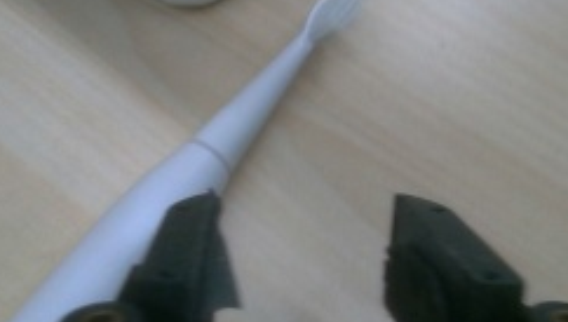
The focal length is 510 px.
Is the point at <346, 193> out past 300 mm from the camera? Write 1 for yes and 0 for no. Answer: 0
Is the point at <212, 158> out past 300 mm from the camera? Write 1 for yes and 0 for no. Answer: 0
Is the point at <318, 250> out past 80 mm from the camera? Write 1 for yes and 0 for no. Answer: 1
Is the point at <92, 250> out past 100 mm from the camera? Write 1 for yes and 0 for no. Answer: 1
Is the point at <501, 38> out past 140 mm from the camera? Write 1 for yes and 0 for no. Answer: 1
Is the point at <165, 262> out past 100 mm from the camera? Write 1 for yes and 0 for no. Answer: 0
